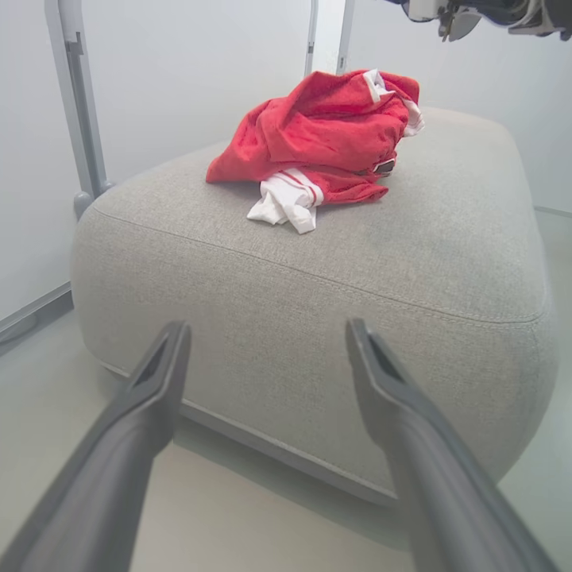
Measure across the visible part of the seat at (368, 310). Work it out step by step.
Real size ~ 52.0 cm
Edge pixels: (94, 357), (548, 280)
Apparent size = sqrt((548 - 94)**2 + (357 - 280)**2) = 460 px
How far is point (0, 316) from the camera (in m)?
0.63
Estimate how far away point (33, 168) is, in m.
0.60
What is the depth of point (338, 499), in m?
0.48
